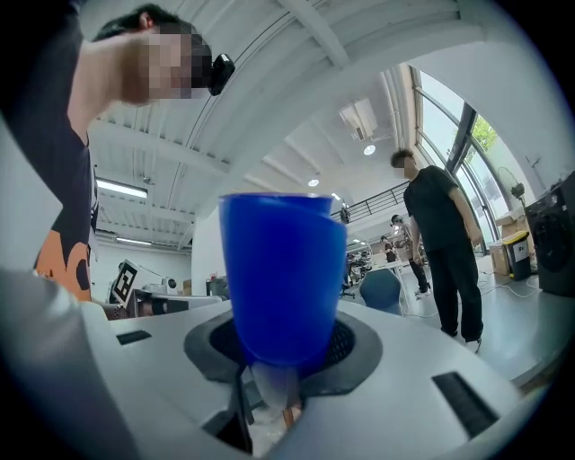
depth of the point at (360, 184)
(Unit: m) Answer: about 6.152 m
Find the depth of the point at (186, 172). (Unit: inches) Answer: about 70.2 in
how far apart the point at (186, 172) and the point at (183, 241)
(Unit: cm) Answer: about 299.4 cm
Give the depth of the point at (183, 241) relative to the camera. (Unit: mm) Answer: about 3814 mm
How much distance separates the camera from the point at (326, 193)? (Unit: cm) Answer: about 747.2 cm
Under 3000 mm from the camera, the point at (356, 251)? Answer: no
